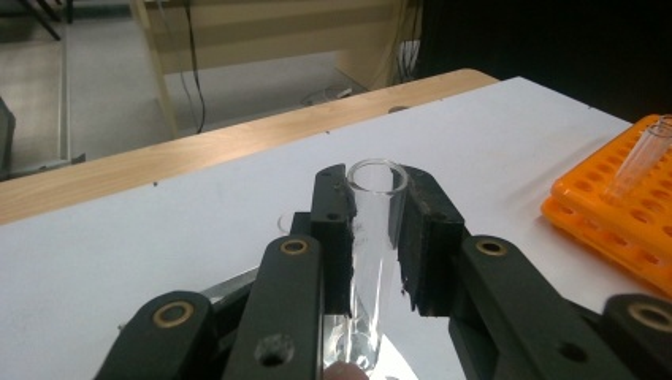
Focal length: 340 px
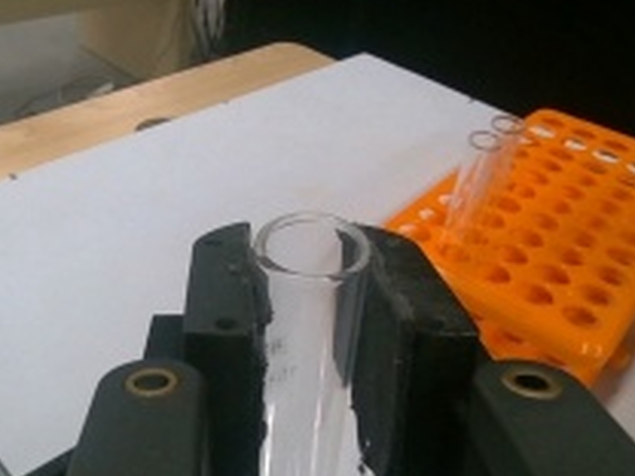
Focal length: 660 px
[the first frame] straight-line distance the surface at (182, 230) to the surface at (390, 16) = 1.74 metres
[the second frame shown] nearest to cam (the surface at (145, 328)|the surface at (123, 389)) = The surface at (123, 389)
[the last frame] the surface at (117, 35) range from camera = 2.06 metres
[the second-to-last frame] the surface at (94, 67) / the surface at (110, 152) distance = 1.15 metres
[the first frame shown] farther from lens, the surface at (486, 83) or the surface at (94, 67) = The surface at (94, 67)
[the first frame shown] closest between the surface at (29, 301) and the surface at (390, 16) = The surface at (29, 301)
